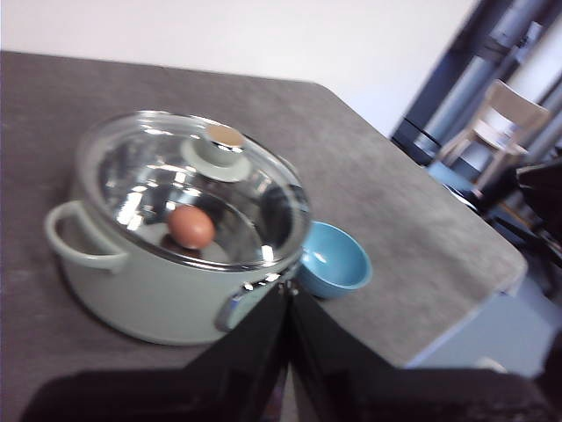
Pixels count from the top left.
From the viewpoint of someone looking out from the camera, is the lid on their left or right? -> left
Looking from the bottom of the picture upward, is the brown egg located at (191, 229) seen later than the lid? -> no
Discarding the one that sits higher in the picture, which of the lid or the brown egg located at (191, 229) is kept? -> the brown egg
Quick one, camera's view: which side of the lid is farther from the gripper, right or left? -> left
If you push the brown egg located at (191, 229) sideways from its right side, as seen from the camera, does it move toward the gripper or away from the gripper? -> away from the gripper
